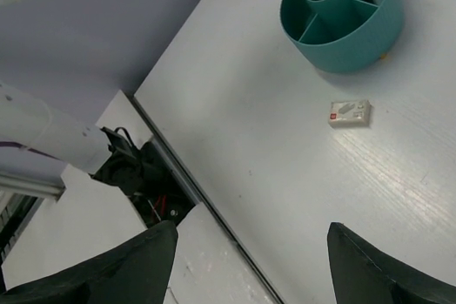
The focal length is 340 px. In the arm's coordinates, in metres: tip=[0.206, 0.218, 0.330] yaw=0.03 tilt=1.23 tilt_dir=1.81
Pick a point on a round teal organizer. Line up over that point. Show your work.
Round teal organizer: at (331, 26)
Going straight down, the gripper lands at: (397, 269)
Error right in the picture: about -0.033 m
Error up in the picture: about 0.305 m
Picture right, in the arm's axes = (cos(yaw), sin(yaw)) = (cos(0.03), sin(0.03)) = (1.000, 0.030)
Picture up, in the arm's axes = (-sin(yaw), cos(yaw)) = (-0.030, 1.000)
Move = error right * picture right + error up * picture up = -0.033 * (1.000, 0.030) + 0.305 * (-0.030, 1.000) = (-0.042, 0.304) m
Goal = tip + move = (0.206, 0.218) + (-0.042, 0.304) = (0.164, 0.522) m
Length of the move = sqrt((-0.042)^2 + 0.304^2) = 0.307 m
Already lined up (within 0.02 m)? 0.307 >= 0.02, so no
